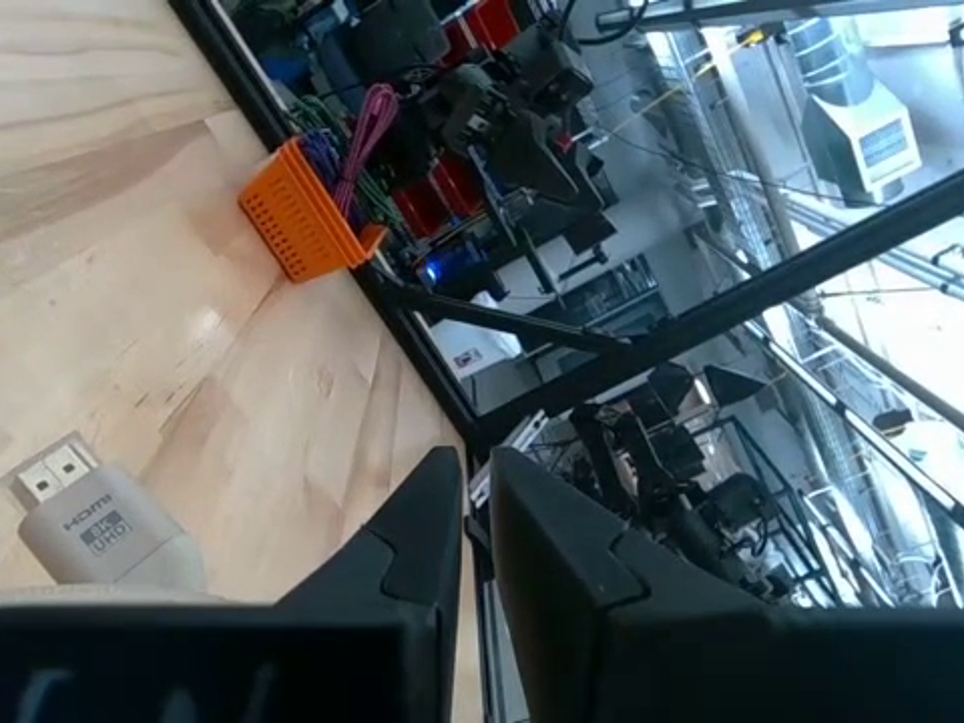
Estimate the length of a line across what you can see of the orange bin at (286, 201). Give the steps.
Actual size ≈ 10.5 cm
Opposite edges: (259, 172), (349, 267)
Apparent size = √((349 - 259)² + (267 - 172)²) = 131 px
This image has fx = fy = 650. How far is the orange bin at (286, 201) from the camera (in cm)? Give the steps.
Depth = focal length × actual size / apparent size = 650 × 10.5 / 131 = 52.1 cm
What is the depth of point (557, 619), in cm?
7.2
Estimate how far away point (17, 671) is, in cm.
3.6
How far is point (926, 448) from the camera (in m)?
3.677
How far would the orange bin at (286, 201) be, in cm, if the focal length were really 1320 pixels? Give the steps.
Depth = focal length × actual size / apparent size = 1320 × 10.5 / 131 = 105.8 cm
